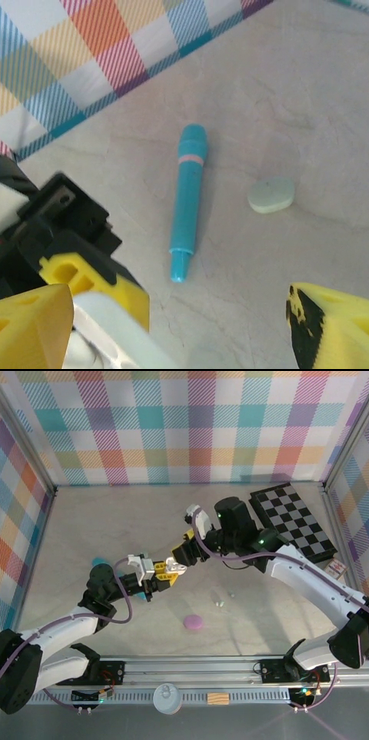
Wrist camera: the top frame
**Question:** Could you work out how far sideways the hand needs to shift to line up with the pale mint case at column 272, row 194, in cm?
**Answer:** Right 12.1 centimetres.

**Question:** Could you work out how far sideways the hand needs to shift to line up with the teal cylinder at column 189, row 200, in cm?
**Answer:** Right 1.8 centimetres.

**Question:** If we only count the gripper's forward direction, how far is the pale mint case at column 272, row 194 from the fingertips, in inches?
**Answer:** 10.6 inches.

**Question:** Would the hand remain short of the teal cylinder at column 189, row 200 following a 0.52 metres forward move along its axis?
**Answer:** Nope.

